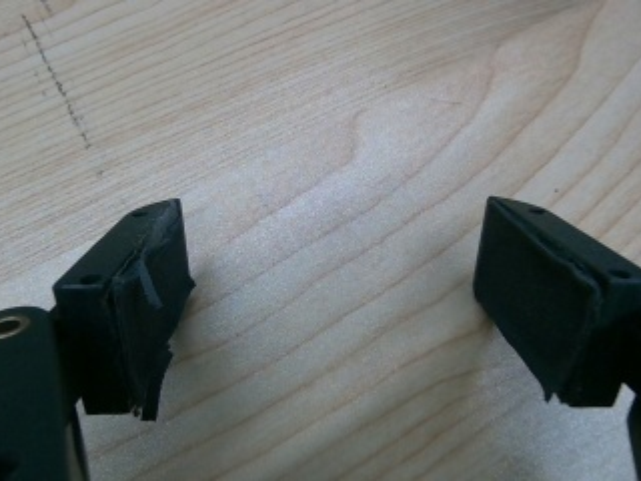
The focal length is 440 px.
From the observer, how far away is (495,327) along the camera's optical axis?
0.103 meters

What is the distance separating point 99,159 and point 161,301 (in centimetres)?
6.4

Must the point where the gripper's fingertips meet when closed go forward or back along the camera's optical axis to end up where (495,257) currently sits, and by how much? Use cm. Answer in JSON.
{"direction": "back", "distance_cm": 2.1}

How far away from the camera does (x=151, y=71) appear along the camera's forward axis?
0.134m

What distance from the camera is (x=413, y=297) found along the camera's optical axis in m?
0.105

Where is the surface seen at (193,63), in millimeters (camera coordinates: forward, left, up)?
(136, 41, 56)

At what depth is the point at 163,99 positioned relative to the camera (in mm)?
130

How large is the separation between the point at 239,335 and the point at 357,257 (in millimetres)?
34

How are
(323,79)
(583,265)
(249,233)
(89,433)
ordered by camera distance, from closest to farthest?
(583,265), (89,433), (249,233), (323,79)

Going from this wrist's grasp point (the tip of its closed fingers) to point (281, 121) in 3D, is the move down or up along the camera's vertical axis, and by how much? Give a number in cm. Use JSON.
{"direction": "up", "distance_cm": 3.0}

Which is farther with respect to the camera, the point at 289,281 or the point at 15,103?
the point at 15,103

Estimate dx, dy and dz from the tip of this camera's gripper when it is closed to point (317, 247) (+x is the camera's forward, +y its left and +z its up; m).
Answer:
(0.003, 0.002, -0.006)

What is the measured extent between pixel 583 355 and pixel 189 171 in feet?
0.327

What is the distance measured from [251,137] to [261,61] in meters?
0.030

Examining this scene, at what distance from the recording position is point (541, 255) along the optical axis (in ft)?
0.244

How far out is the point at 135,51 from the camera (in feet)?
0.452

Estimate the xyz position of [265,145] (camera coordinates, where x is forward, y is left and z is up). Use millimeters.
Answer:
(124, 16, 27)

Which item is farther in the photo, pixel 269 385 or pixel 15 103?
pixel 15 103

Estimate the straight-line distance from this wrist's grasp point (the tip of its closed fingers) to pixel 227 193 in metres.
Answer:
0.029

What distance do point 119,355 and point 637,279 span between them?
0.255ft

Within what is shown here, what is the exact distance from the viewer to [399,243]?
11.1 centimetres

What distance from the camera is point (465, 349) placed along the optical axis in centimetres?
10.0

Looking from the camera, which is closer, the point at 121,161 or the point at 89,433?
the point at 89,433

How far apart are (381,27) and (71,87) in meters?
0.101

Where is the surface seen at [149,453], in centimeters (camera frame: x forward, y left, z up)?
(8.9, 3.6, -4.5)

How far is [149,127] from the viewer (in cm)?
12.5

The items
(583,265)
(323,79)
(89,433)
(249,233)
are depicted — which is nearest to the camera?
(583,265)
